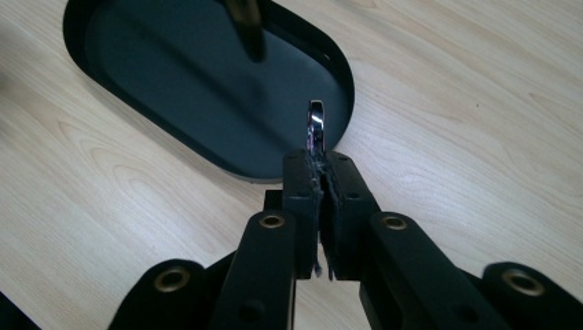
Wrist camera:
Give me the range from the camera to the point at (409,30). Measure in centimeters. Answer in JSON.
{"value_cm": 30.4}
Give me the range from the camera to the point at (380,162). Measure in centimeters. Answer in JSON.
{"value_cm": 27.3}
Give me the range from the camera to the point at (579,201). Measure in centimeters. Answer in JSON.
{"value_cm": 26.3}
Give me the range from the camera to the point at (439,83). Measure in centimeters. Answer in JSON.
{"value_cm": 29.0}
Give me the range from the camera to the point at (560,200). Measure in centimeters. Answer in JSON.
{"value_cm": 26.3}
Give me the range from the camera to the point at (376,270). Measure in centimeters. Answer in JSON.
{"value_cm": 7.0}
